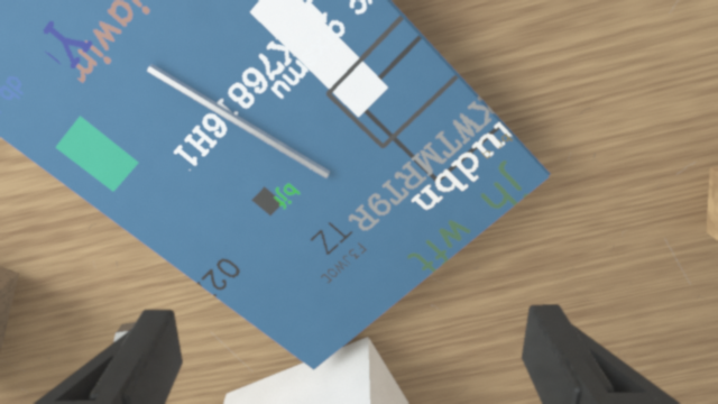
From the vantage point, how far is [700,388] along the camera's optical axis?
0.847ft

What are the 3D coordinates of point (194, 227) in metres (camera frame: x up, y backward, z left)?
(-0.010, -0.201, 0.064)

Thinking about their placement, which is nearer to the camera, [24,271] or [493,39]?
[493,39]

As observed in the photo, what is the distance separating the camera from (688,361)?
25.1cm

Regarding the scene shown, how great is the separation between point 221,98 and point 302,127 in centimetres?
3.0

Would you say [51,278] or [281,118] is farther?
[51,278]

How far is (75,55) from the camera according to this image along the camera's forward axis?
17.4cm

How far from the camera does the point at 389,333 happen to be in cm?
24.4

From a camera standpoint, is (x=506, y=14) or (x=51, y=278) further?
(x=51, y=278)

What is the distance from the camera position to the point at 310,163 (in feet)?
0.614

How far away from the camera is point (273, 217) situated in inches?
7.83

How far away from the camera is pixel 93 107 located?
7.14 inches

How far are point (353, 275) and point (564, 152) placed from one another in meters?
0.098

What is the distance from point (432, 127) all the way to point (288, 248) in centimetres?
7.3

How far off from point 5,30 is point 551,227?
0.216m

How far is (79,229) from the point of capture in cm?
22.1

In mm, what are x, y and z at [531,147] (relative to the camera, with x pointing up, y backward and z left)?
(22, -207, -69)

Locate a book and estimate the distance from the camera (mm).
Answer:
[239,187], 194 mm
